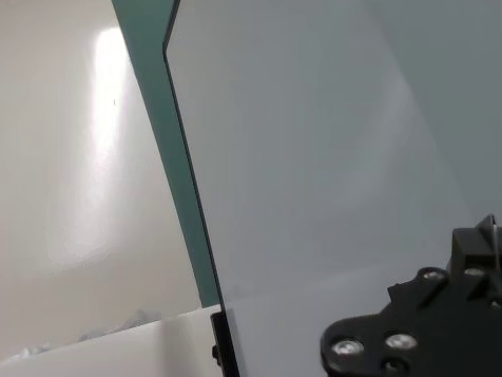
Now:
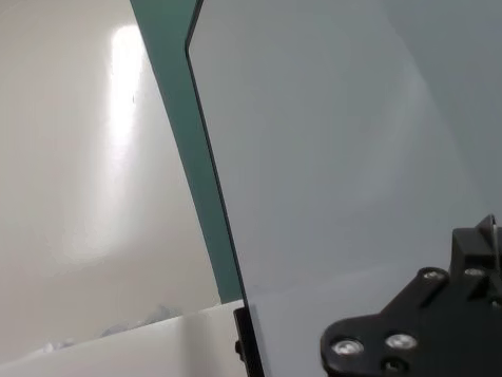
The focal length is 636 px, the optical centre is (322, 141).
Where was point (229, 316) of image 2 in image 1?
[206, 320]
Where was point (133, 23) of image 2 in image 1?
[116, 26]
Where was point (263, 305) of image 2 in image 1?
[240, 309]
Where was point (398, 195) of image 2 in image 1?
[365, 196]
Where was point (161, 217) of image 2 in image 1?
[142, 221]
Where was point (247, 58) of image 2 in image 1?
[222, 59]
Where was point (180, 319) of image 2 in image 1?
[158, 324]
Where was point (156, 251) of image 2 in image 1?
[136, 256]
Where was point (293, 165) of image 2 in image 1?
[267, 167]
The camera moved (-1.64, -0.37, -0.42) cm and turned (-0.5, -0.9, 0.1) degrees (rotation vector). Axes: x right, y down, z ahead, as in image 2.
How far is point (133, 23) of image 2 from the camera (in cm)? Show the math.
Same point in image 1: (116, 26)
Lens distortion: small
Without the rotation = (116, 26) rotated by (0.5, 0.9, -0.1) degrees = (126, 21)
Disparity in x = 126 - 133 = -7 px, too small to triangulate
Depth ≈ 161.1 cm
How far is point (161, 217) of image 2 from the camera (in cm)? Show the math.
Same point in image 1: (142, 221)
Lens distortion: small
Without the rotation = (142, 221) rotated by (0.5, 0.9, -0.1) degrees = (153, 215)
Disparity in x = 153 - 161 = -8 px, too small to triangulate
Depth ≈ 131.9 cm
